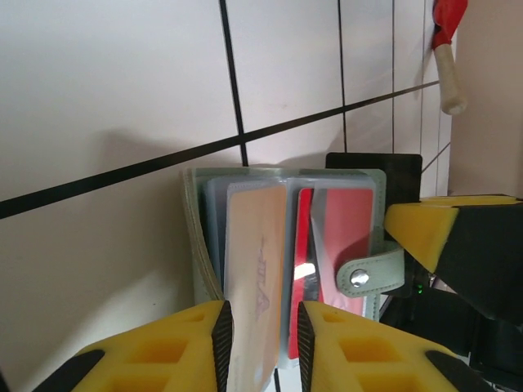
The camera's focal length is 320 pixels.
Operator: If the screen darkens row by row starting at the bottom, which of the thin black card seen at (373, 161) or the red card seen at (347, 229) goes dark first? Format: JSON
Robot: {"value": "the red card"}
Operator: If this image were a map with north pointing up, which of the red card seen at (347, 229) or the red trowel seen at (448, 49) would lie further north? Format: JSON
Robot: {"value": "the red trowel"}
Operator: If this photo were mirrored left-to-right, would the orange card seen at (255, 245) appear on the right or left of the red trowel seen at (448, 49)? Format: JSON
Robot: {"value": "right"}
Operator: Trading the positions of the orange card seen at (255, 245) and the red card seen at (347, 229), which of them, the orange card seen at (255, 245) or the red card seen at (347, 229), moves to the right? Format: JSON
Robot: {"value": "the orange card"}
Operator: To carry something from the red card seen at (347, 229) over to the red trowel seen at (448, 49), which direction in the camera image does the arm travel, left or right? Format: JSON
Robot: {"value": "right"}
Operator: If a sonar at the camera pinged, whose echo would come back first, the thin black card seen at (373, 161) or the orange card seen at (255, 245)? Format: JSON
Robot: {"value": "the orange card"}
